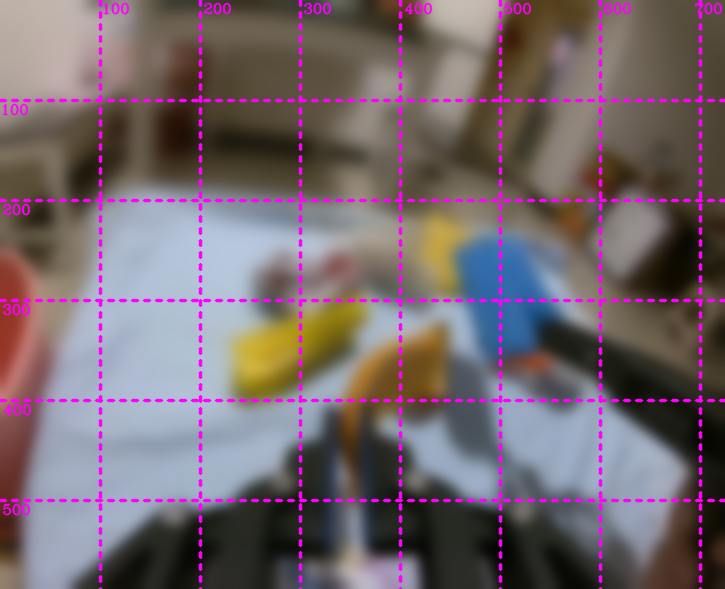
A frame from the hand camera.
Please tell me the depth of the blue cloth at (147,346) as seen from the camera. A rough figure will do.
187 mm

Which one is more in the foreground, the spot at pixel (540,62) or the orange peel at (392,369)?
the orange peel at (392,369)

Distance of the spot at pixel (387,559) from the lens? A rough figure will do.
135 mm

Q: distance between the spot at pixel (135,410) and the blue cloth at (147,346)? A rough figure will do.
46 mm

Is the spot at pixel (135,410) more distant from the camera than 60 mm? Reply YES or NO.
YES

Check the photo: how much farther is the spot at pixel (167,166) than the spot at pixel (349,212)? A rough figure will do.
1058 mm

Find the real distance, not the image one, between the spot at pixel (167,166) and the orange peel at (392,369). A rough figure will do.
1713 mm

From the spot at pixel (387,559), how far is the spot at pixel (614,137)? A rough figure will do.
3037 mm

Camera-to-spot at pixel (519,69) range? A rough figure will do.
2608 mm

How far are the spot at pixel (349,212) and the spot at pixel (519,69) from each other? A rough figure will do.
3442 mm

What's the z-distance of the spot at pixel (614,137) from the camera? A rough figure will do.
2001 mm

